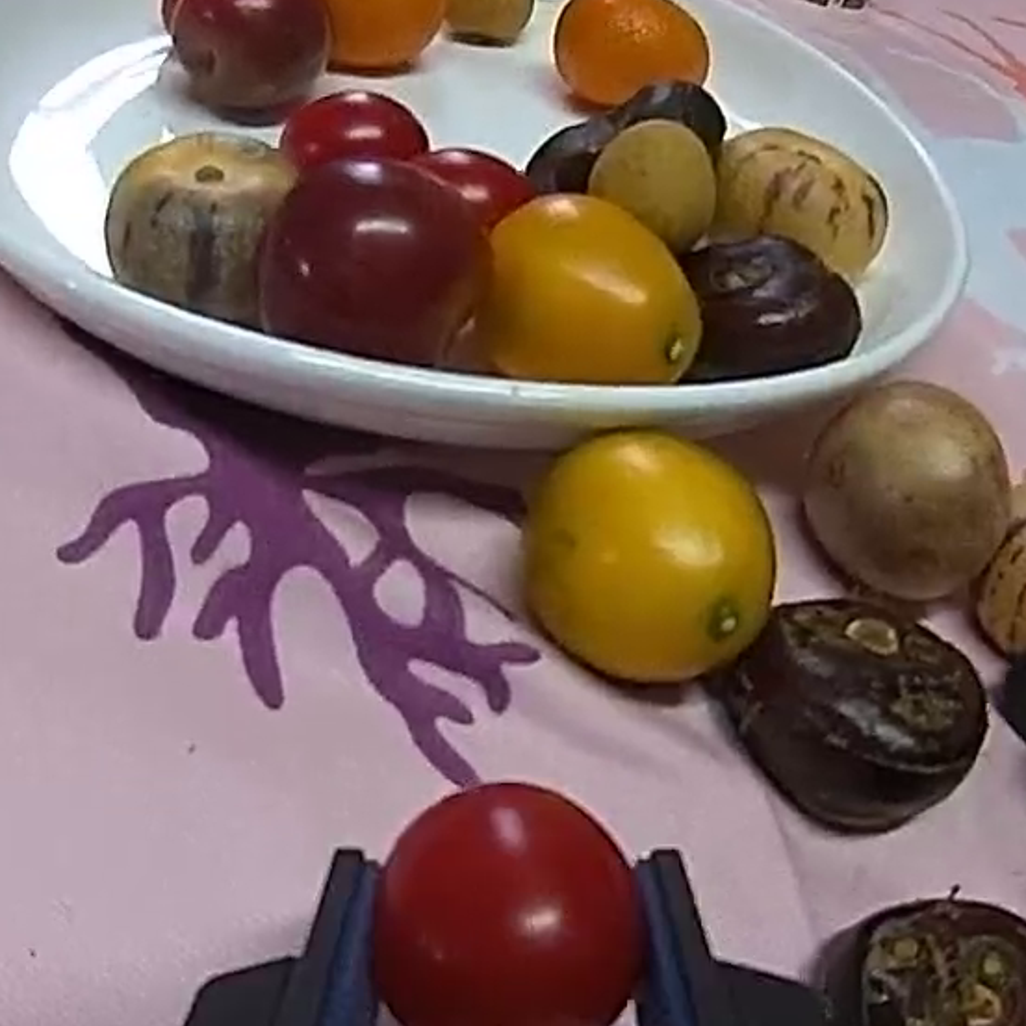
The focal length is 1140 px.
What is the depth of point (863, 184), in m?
0.241
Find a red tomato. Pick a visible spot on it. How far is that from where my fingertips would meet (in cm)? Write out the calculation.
Where the fingertips would meet: at (497, 886), depth ≈ 13.1 cm
Red tomato: at (505, 906), depth ≈ 10.5 cm
Ahead = object depth - fingertip depth = 10.5 - 13.1 = -2.6 cm
Right of the fingertips ≈ 0.1 cm
Down from the fingertips ≈ -0.5 cm
Distance = √(ahead² + right² + down²) = √((-2.6)² + 0.1² + (-0.5)²) = 2.6 cm
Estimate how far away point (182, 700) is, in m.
0.167
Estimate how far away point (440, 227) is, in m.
0.183
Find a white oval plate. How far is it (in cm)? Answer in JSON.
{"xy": [41, 86], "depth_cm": 25.1}
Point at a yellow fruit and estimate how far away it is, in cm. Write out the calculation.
Pixel: (650, 555)
Edge pixels: (649, 433), (649, 683)
Size in pixels = 683 - 433 = 250 px
True size ≈ 3.8 cm
Distance from the camera = focal length · true size / size in pixels = 1140 · 3.8 / 250 = 17.3 cm
